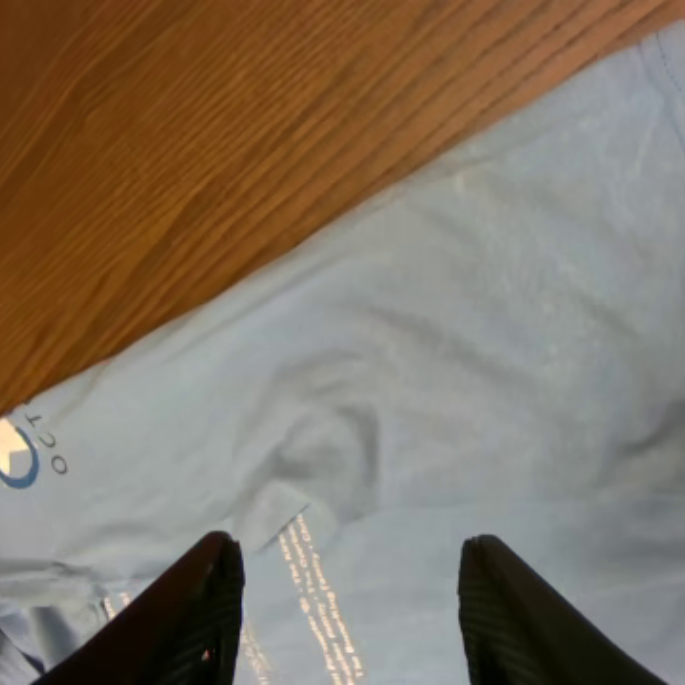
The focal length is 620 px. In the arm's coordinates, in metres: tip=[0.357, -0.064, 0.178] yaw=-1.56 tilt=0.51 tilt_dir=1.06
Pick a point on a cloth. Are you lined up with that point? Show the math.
Cloth: at (526, 364)
Spot straight below the gripper: (545, 352)
Offset right in the image ≈ -0.008 m
Offset up in the image ≈ -0.006 m
Image right, in the arm's axes = (cos(yaw), sin(yaw)) = (cos(-1.56), sin(-1.56)) = (0.011, -1.000)
Image up, in the arm's axes = (-sin(yaw), cos(yaw)) = (1.000, 0.011)
Move = offset right × image right + offset up × image up = -0.008 × (0.011, -1.000) + (-0.006) × (1.000, 0.011) = (-0.006, 0.008) m
Target = tip + move = (0.357, -0.064) + (-0.006, 0.008) = (0.351, -0.056) m
Distance to move = √((-0.006)² + 0.008²) = 0.010 m
Lined up (within 0.02 m)? 0.010 < 0.02, so yes
